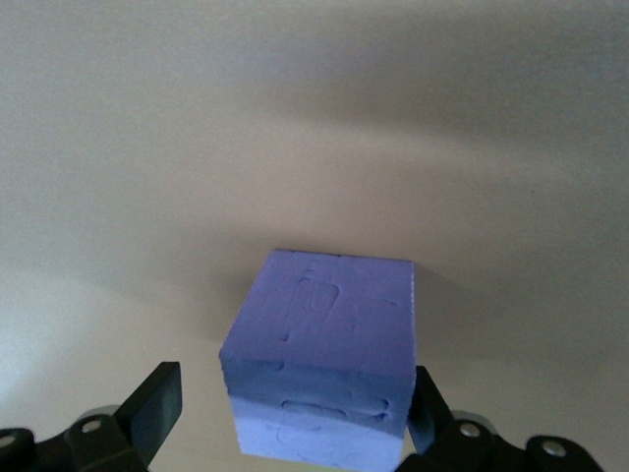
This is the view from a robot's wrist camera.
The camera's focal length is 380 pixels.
right shift needed to reach the purple block @ 324,354?
yep
From the camera's perspective on the wrist, up or down to point at the purple block @ 324,354?
up
